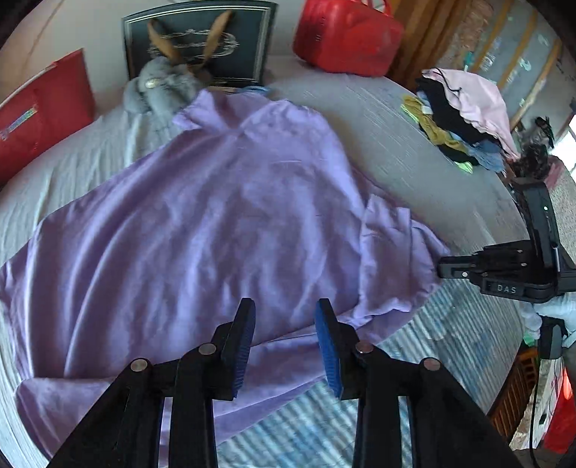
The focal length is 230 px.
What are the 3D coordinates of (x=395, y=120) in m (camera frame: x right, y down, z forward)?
(0.240, -0.257, 0.432)

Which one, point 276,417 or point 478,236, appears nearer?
point 276,417

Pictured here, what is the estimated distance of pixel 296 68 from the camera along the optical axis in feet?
1.581

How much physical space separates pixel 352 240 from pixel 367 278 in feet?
0.157

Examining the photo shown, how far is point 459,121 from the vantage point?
321 millimetres

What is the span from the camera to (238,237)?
208 millimetres

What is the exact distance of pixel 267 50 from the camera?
1.034 feet

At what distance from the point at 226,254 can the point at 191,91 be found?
270mm

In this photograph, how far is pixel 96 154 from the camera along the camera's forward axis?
237 millimetres

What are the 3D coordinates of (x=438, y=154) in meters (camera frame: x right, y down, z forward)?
(0.324, -0.175, 0.402)

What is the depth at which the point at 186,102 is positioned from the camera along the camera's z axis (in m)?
0.292

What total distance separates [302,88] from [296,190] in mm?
308

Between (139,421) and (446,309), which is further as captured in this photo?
(446,309)

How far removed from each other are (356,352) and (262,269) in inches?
5.41

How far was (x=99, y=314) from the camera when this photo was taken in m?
0.142

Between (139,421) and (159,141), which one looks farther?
(159,141)

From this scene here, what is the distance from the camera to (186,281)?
0.596ft

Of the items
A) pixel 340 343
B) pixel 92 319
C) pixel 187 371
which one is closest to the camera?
pixel 187 371

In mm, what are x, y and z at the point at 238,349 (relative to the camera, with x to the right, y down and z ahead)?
(-19, 44, 78)

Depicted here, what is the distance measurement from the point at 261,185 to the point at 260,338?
6.14 inches

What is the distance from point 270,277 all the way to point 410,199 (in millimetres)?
234

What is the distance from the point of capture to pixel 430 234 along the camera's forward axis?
9.28 inches

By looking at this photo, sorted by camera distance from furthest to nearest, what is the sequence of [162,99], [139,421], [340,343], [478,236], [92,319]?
[478,236]
[162,99]
[92,319]
[340,343]
[139,421]
